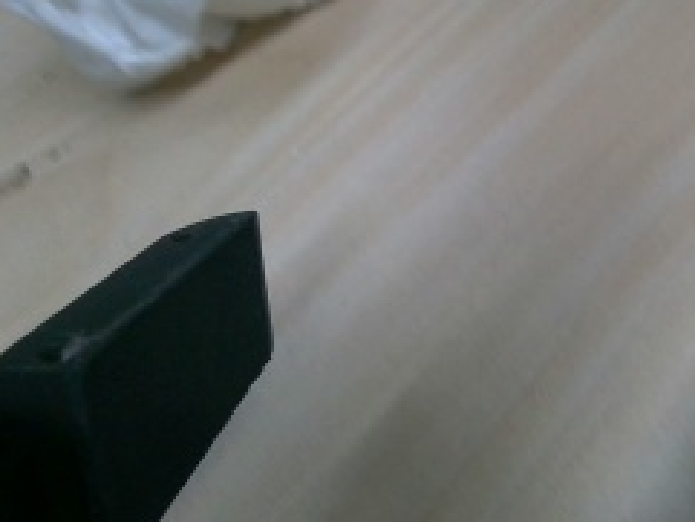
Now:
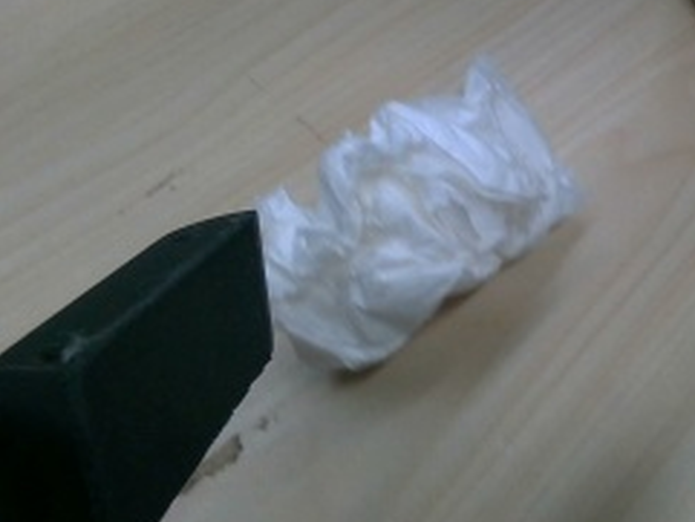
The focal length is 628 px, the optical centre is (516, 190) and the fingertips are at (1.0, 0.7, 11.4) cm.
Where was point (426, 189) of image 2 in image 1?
out of view
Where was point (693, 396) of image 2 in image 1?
[497, 103]
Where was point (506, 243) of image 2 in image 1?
out of view
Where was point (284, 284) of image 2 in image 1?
out of view
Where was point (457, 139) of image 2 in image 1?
out of view
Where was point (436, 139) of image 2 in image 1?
out of view
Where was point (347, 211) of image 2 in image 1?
out of view
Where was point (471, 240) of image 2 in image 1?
out of view
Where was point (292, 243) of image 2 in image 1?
out of view
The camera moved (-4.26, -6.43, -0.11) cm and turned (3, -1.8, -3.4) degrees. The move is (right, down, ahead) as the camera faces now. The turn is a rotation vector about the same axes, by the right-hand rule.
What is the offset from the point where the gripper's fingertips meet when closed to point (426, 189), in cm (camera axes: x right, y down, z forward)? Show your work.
Match in image 1: out of view, so can't triangulate
Estimated depth ≈ 13.5 cm
Right of the camera = (x − centre x) × depth ÷ focal length = (426 − 516) × 13.5 ÷ 628 = -1.9 cm
Down from the camera = (y − centre y) × depth ÷ focal length = (189 − 190) × 13.5 ÷ 628 = 0.0 cm
Offset = (right, down, depth) − fingertips = (-1.9, 0.0, 13.5) − (1.0, 0.7, 11.4) = (-2.9, -0.7, 2.1) cm
Between the fingers? no
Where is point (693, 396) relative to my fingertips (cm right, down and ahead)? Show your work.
Match in image 1: (497, 103)
Lens distortion: small
With the camera's turn undone = (497, 103) rotated by (-3, 1.8, 3.4) degrees = (521, 136)
Disparity in y = 136 − 396 = -260 px
Pixels from centre = 136 − 190 = -54 px
Depth = (focal length × move down − pixels from centre × move ahead) ÷ disparity = (628 × (-6.43) − (-54) × (-0.11)) ÷ (-260) = (-4038.04 − 5.94) ÷ (-260) = -4043.98 ÷ (-260) = 15.6 cm
Right of the camera = (x − centre x) × depth ÷ focal length = (693 − 516) × 15.6 ÷ 628 = 4.4 cm
Down from the camera = (y − centre y) × depth ÷ focal length = (396 − 190) × 15.6 ÷ 628 = 5.1 cm
Offset = (right, down, depth) − fingertips = (4.4, 5.1, 15.6) − (1.0, 0.7, 11.4) = (3.4, 4.4, 4.2) cm
Between the fingers? no
